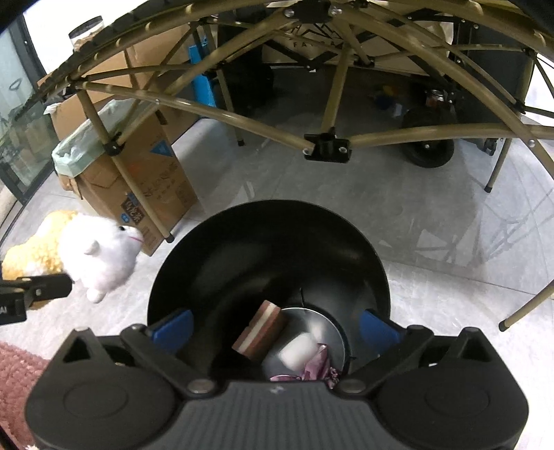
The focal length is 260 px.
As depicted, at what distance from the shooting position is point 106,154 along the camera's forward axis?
0.40 m

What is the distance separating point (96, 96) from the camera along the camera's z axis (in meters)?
0.74

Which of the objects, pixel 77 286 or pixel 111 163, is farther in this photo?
pixel 77 286

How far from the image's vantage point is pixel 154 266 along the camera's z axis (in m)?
0.60

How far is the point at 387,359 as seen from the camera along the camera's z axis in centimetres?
6.7

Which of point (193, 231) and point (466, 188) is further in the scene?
point (466, 188)

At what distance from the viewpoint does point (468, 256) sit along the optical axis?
48.1 cm

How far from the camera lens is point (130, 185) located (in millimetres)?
469

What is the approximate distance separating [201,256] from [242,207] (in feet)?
0.24

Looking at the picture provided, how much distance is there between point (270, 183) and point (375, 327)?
0.63 meters

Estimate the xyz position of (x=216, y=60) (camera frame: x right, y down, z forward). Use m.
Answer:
(-0.063, -0.192, 0.204)

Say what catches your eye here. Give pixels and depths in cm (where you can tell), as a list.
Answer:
- brown-and-white layered block (260,332)
- black bin (270,249): 32.6 cm
- purple wrapper (319,367)

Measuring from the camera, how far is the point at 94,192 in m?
0.42

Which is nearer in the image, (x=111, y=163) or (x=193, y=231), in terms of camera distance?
(x=193, y=231)

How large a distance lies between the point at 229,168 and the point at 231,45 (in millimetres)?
604

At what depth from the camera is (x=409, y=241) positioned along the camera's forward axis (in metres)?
0.53

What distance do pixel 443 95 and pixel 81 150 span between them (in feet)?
3.20

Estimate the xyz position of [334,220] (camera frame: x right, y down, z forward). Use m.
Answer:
(0.055, -0.029, 0.252)
